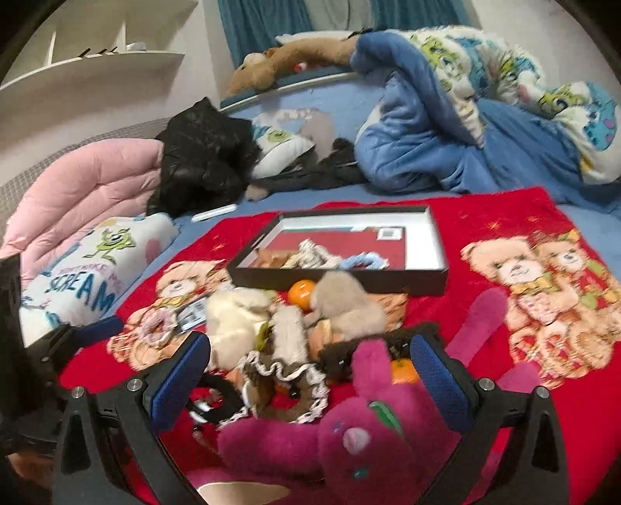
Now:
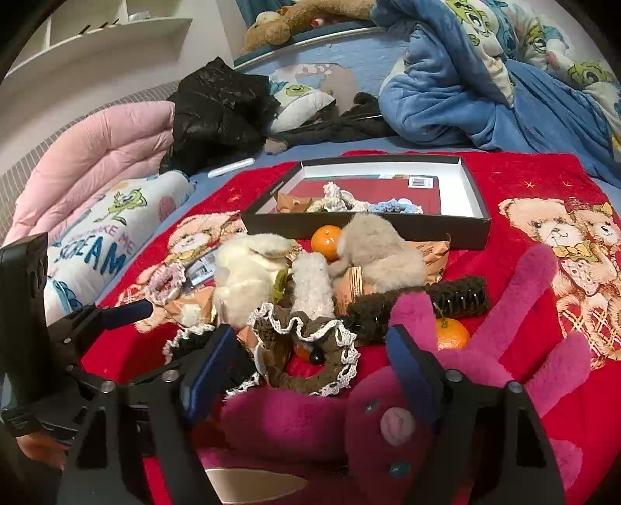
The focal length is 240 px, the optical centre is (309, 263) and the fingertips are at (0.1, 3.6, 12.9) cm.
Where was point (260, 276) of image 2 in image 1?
[245, 327]
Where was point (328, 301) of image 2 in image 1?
[302, 348]
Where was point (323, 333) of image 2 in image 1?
[297, 374]
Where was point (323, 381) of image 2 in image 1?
[299, 412]
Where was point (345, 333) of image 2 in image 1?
[315, 374]
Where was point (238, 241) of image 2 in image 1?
[225, 295]
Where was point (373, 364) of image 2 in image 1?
[341, 397]
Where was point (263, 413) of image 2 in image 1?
[251, 438]
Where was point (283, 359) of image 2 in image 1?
[267, 396]
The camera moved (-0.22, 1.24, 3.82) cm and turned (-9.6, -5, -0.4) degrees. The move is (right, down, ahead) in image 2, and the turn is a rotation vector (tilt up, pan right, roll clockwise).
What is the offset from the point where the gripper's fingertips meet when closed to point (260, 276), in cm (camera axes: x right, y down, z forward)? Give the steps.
In image 1: (245, 327)
Lens distortion: small
Corrected for the turn = (245, 327) rotated by (9.6, 5, 0.4) degrees = (268, 284)
Disparity in x = 268 - 260 = 8 px, too small to triangulate
Depth by eye ≈ 18.8 cm
Right of the camera ≈ -4.0 cm
Down from the camera ≈ 1.0 cm
From the fingertips = (right, down, depth) - fingertips = (-4.0, 1.0, 18.8) - (0.1, 3.6, 12.9) = (-4.1, -2.6, 5.9) cm
Would closing now pinch that exact spot? no
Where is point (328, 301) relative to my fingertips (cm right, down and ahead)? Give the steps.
In image 1: (302, 348)
Lens distortion: small
Corrected for the turn = (302, 348) rotated by (9.6, 5, 0.4) degrees = (322, 305)
Disparity in x = 322 - 328 = -6 px, too small to triangulate
Depth by eye ≈ 14.6 cm
Right of the camera = (x - centre x) × depth / focal length = (328 - 309) × 14.6 / 240 = 1.2 cm
Down from the camera = (y - centre y) × depth / focal length = (301 - 263) × 14.6 / 240 = 2.3 cm
From the fingertips = (right, down, depth) - fingertips = (1.2, 2.3, 14.6) - (0.1, 3.6, 12.9) = (1.1, -1.3, 1.7) cm
Would closing now pinch that exact spot? no
